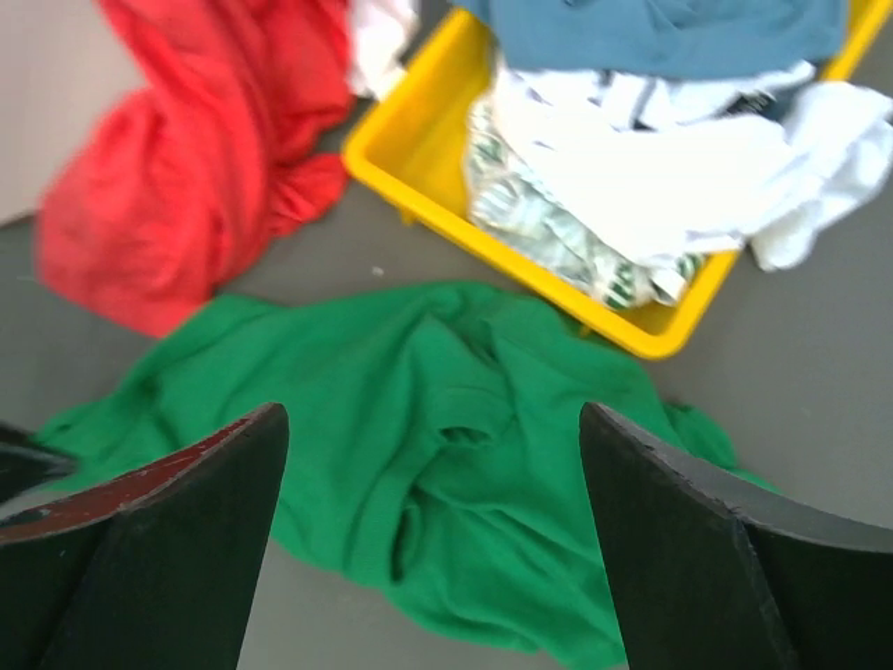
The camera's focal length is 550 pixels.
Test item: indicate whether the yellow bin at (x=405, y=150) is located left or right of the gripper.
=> Horizontally, the yellow bin at (x=405, y=150) is offset from the gripper to the left.
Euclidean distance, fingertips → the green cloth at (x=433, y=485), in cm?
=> The green cloth at (x=433, y=485) sits 19.9 cm from the gripper's fingertips.
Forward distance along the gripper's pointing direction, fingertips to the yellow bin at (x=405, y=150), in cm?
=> The approach-axis offset between the TCP and the yellow bin at (x=405, y=150) is 29.0 cm.
